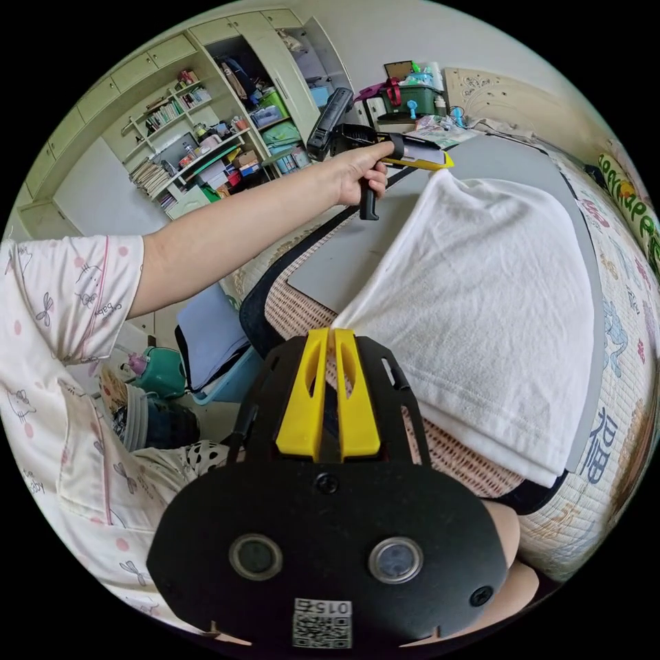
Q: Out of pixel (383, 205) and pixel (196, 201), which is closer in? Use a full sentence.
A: Looking at pixel (383, 205) and pixel (196, 201), the camera sits closer to pixel (383, 205).
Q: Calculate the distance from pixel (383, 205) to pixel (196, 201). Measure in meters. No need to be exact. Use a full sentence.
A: Pixel (383, 205) and pixel (196, 201) sit about 3.8 metres from each other.
